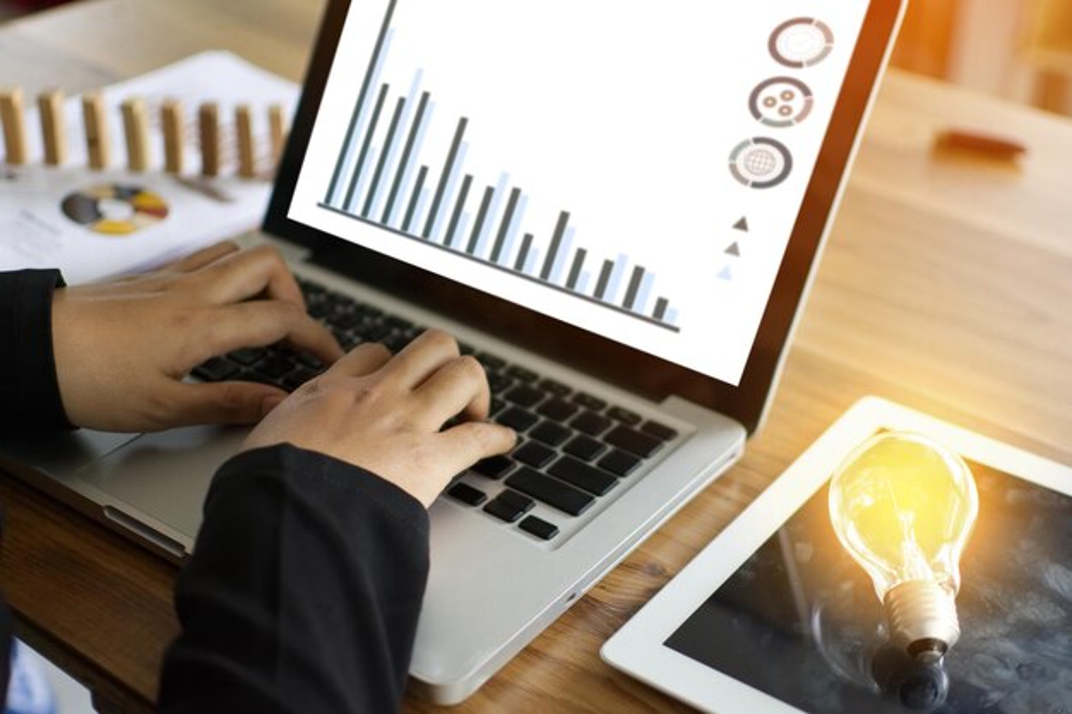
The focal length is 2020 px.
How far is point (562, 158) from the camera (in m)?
1.002
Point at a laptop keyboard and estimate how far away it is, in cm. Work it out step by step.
Location: (523, 403)
Edge pixels: (214, 358), (629, 475)
Size in pixels = sqrt((629 - 214)^2 + (475 - 358)^2) = 431 px
Physical size: about 20.5 cm
Depth = focal length * physical size / size in pixels = 2020 * 20.5 / 431 = 96.1 cm
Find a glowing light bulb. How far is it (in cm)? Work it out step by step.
Location: (908, 531)
Edge pixels: (889, 432), (932, 654)
Size in pixels = sqrt((932 - 889)^2 + (654 - 432)^2) = 226 px
Physical size: about 9.8 cm
Depth = focal length * physical size / size in pixels = 2020 * 9.8 / 226 = 87.6 cm
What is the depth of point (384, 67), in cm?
104.6
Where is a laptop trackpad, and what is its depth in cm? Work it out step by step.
Location: (163, 475)
Edge pixels: (101, 495), (240, 446)
Size in pixels = sqrt((240 - 101)^2 + (495 - 446)^2) = 147 px
Physical size: about 6.7 cm
Depth = focal length * physical size / size in pixels = 2020 * 6.7 / 147 = 92.1 cm
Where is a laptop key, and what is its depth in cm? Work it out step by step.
Location: (550, 490)
Edge pixels: (511, 475), (589, 505)
Size in pixels = sqrt((589 - 511)^2 + (505 - 475)^2) = 84 px
Physical size: about 3.8 cm
Depth = focal length * physical size / size in pixels = 2020 * 3.8 / 84 = 91.4 cm
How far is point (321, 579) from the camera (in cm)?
79.7
